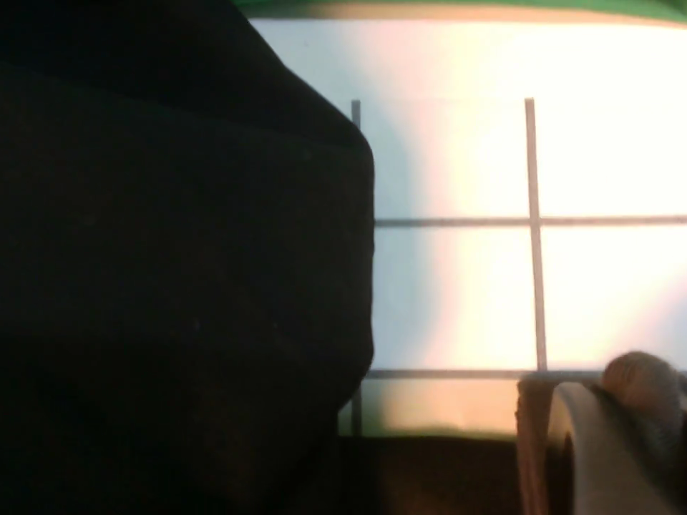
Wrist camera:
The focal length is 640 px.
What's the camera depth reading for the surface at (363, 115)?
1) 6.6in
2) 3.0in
1) 6.6in
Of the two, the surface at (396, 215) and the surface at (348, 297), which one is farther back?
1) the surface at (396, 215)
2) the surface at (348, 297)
1) the surface at (396, 215)
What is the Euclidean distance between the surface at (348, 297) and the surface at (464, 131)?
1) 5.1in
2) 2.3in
2) 2.3in
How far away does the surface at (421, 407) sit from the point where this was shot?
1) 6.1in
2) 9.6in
1) 6.1in
